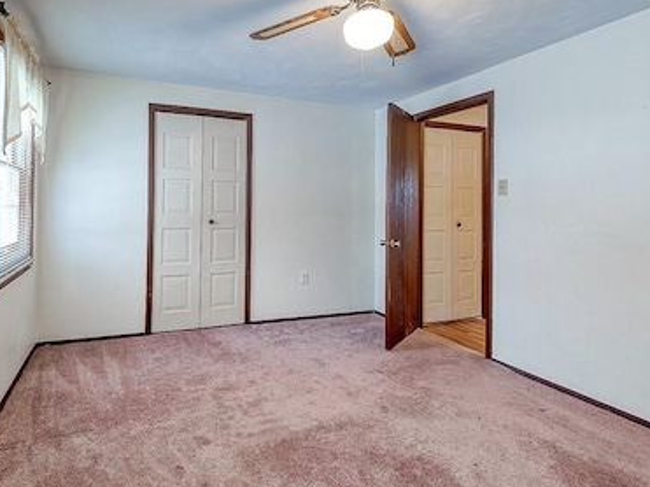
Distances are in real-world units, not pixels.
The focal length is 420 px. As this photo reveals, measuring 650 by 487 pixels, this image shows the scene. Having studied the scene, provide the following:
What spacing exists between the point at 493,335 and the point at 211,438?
2.30 m

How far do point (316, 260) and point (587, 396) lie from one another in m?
2.38

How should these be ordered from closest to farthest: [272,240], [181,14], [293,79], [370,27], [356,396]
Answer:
1. [370,27]
2. [181,14]
3. [356,396]
4. [293,79]
5. [272,240]

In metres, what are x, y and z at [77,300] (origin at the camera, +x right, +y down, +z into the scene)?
(-2.07, 0.47, 3.28)

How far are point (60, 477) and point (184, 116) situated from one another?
285 cm

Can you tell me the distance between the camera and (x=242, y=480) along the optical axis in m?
1.84

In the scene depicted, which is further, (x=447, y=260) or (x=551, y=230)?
(x=447, y=260)

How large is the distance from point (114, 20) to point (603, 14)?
2.77 m

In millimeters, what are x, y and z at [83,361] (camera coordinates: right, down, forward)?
(-1767, 849, 2911)

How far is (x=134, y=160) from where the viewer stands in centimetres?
339

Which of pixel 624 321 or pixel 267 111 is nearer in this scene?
pixel 624 321

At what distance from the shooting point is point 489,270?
3519mm

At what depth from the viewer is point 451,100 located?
12.1 feet

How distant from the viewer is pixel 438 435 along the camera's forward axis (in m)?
2.35

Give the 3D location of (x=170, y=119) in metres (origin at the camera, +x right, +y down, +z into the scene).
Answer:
(-1.40, -1.12, 3.53)

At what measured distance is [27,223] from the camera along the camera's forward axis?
8.87 feet

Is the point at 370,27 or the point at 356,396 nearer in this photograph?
the point at 370,27

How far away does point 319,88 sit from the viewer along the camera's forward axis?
376cm

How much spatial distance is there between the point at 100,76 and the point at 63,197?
41.9 inches

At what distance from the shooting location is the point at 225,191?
3.87m

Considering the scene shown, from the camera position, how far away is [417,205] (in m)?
3.95

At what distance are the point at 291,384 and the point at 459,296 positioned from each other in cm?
256

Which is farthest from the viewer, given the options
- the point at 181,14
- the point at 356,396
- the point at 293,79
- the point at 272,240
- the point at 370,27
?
the point at 272,240
